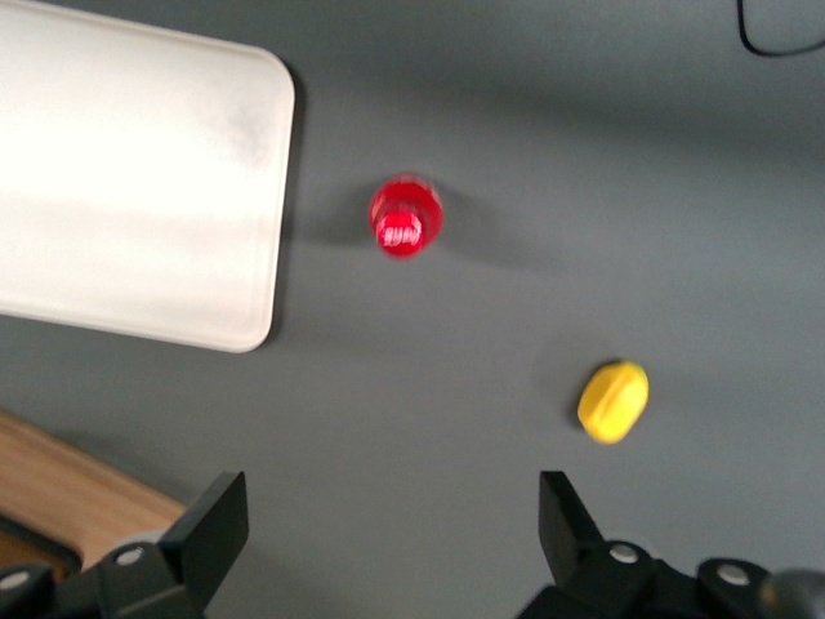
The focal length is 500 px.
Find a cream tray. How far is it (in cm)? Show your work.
Location: (129, 179)
Edge pixels: (118, 332), (149, 27)
Span in pixels = sqrt((149 - 118)^2 + (332 - 27)^2) = 307 px
Real span: about 27.1 cm
Depth = focal length * real span / span in pixels = 500 * 27.1 / 307 = 44.1 cm
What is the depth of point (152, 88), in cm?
41.1
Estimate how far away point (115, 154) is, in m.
0.426
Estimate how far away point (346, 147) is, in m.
0.429
